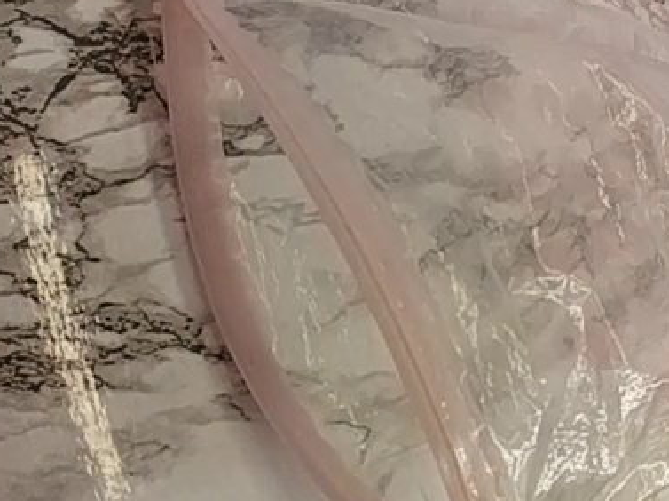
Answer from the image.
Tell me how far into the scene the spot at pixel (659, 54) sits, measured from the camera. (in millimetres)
410 millimetres
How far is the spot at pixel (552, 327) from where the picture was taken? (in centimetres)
24.3 centimetres
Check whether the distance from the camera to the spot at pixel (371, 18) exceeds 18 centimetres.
Yes
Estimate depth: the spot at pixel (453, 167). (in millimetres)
236 millimetres
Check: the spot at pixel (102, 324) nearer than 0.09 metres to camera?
No
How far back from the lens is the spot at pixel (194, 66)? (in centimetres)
18.2 centimetres
